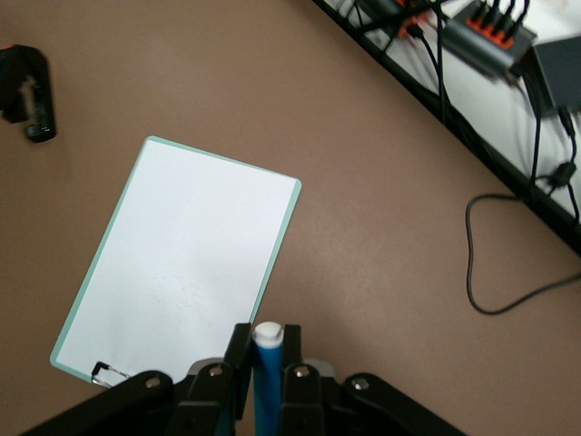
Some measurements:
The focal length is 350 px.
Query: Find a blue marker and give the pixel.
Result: column 268, row 382
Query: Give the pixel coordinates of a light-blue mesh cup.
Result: not in frame
